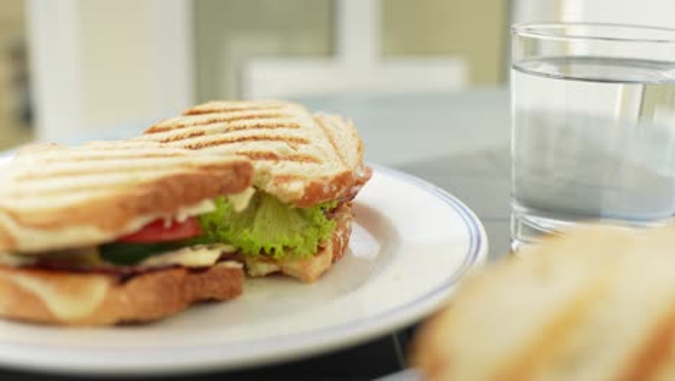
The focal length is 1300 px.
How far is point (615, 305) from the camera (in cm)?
49.4
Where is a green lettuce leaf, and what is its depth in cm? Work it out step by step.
Position in the image: (268, 227)
Edges: (201, 222), (333, 228)
Size in pixels = √((333 − 201)² + (228 − 222)²) = 132 px
Real size ≈ 7.2 cm
Depth = focal length × real size / size in pixels = 1300 × 7.2 / 132 = 70.9 cm
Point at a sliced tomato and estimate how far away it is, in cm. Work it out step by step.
Position in the image: (165, 231)
Edges: (117, 240), (201, 225)
Size in pixels = √((201 − 117)² + (240 − 225)²) = 85 px
Real size ≈ 4.1 cm
Depth = focal length × real size / size in pixels = 1300 × 4.1 / 85 = 62.7 cm
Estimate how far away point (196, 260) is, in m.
0.643
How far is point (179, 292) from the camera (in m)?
0.625
